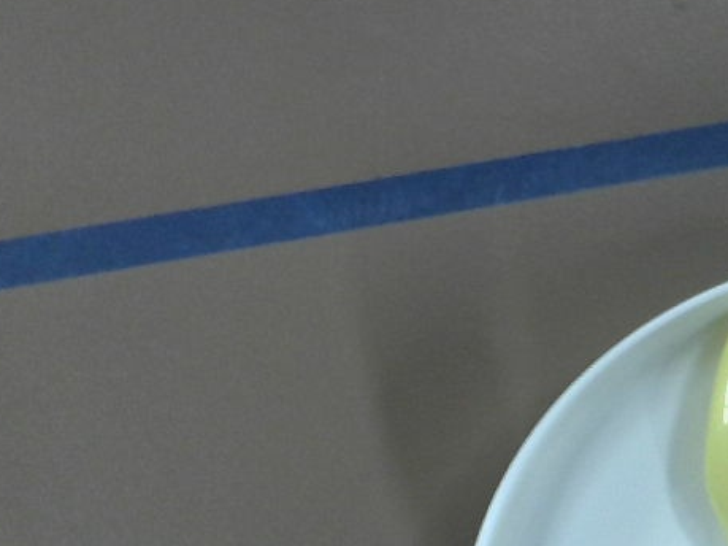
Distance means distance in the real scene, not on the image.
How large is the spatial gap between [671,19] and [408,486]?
0.393 ft

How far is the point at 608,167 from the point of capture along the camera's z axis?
16.2 centimetres

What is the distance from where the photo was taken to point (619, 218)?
162 millimetres

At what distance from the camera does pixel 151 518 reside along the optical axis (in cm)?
16.1

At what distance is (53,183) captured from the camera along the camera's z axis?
0.529ft

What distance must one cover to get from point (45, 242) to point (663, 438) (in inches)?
5.54

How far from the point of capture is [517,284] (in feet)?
0.531

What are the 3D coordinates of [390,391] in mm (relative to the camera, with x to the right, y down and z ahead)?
(6, 26, 162)

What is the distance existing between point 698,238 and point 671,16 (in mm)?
50

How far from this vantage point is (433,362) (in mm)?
162

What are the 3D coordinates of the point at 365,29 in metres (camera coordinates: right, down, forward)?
(0.000, -0.053, 0.162)

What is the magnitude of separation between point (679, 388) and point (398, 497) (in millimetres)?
66

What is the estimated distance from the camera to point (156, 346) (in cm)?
16.1

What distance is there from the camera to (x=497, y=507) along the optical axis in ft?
0.506

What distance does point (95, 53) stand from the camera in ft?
0.529

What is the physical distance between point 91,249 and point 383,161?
65 millimetres

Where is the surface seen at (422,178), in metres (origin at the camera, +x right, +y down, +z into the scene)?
(0.013, -0.021, 0.162)
